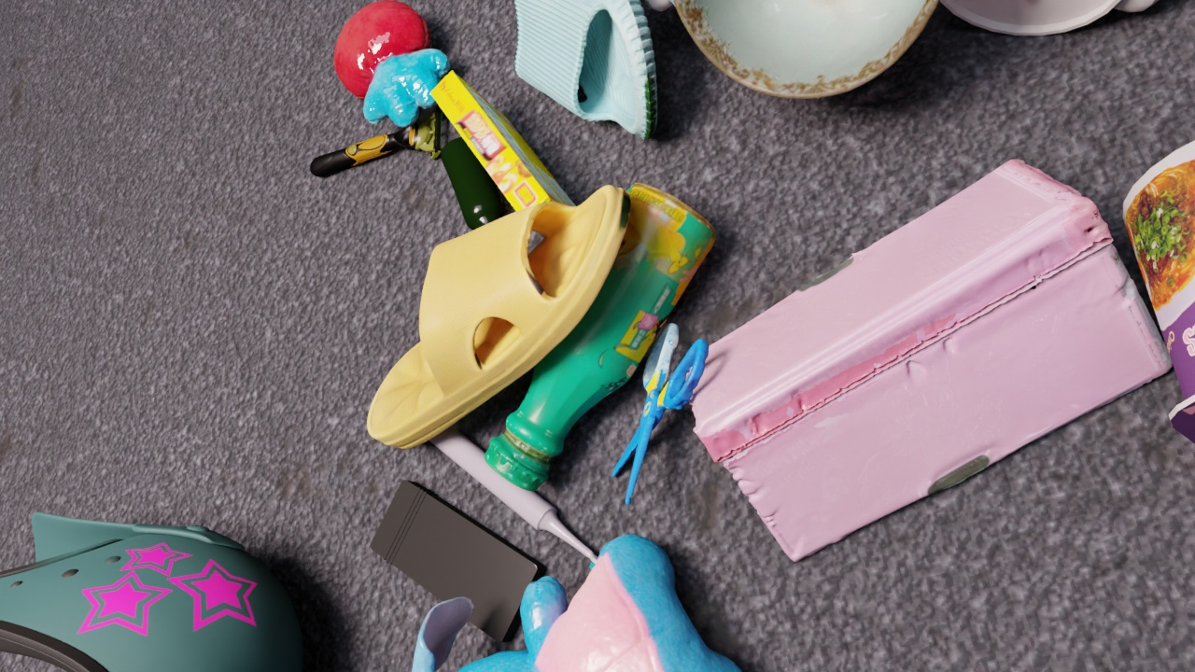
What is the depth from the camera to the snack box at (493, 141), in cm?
63.2
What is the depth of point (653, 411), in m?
0.534
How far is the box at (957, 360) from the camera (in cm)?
49.5
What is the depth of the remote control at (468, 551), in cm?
60.1
